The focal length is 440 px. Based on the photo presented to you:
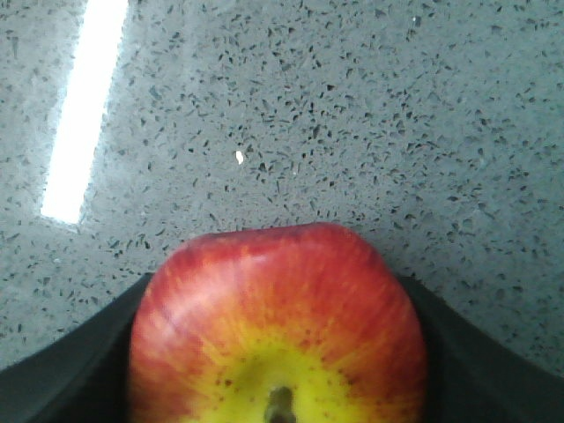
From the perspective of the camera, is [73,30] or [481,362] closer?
[481,362]

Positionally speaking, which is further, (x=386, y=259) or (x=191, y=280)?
(x=386, y=259)

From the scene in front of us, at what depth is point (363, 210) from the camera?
0.150m

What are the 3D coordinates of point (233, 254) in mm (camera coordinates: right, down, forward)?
(-10, 12, 93)

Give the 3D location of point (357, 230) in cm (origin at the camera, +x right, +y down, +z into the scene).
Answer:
(2.6, 1.2, 15.0)

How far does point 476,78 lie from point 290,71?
0.063m

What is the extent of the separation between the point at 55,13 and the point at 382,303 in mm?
142

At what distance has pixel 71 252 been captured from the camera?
6.02 inches

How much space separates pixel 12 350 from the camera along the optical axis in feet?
0.508

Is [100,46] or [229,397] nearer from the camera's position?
[229,397]

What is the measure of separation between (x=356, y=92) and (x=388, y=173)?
0.098 feet

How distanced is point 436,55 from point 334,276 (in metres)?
0.096

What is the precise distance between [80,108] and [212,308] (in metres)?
0.099

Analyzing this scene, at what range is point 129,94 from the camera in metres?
0.150

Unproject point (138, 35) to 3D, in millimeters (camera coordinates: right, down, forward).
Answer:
(-48, -55, 149)

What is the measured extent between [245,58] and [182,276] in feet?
0.282

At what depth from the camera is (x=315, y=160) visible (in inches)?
5.91

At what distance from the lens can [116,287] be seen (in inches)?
6.03

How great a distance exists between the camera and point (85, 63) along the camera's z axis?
150 millimetres

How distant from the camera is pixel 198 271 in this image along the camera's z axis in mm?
92

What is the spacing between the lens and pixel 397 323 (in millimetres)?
92
